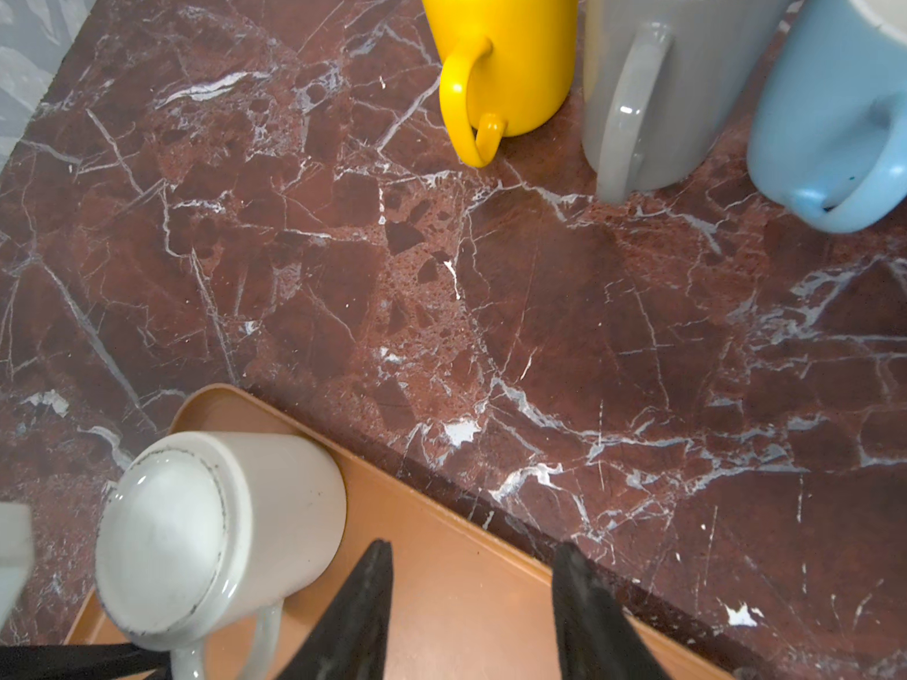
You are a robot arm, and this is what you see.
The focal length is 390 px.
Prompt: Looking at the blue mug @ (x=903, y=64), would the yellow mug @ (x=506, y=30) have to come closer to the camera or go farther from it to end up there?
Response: Closer.

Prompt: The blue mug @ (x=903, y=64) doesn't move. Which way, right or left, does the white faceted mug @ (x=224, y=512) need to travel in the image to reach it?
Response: Right.

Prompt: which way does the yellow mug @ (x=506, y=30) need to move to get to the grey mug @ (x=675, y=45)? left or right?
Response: Right.

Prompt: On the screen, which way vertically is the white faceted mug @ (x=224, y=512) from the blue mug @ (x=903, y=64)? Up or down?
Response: Down.

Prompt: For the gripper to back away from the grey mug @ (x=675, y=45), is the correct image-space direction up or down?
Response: Down.

